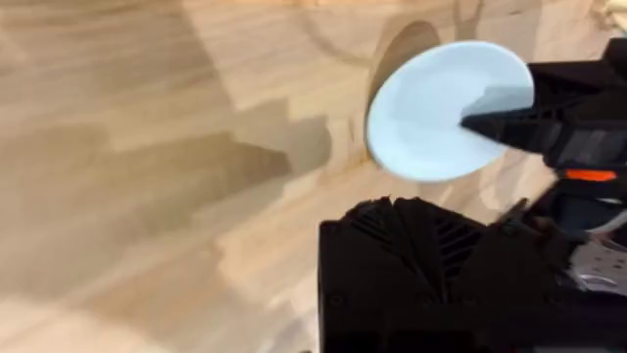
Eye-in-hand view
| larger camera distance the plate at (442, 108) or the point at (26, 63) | plate at (442, 108) |
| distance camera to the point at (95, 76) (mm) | 128 |
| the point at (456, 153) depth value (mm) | 286 |
